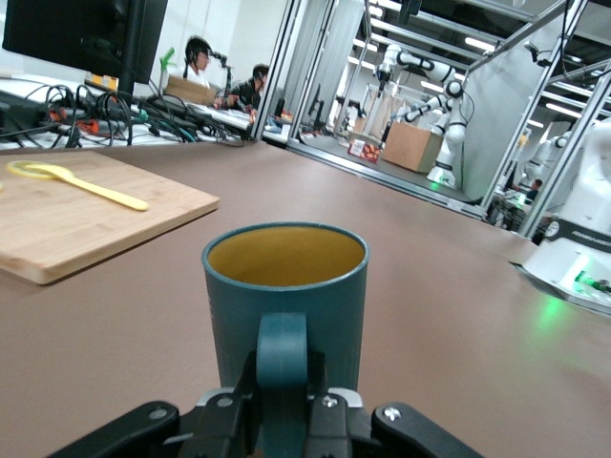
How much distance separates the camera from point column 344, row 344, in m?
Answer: 0.16 metres.
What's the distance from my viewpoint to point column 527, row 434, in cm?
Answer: 31 centimetres.
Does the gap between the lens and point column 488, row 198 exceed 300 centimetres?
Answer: No.
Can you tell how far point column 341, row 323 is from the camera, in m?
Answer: 0.16 metres.
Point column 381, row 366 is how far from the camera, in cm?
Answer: 33 centimetres.
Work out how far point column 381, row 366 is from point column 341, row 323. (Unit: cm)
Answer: 20 centimetres.
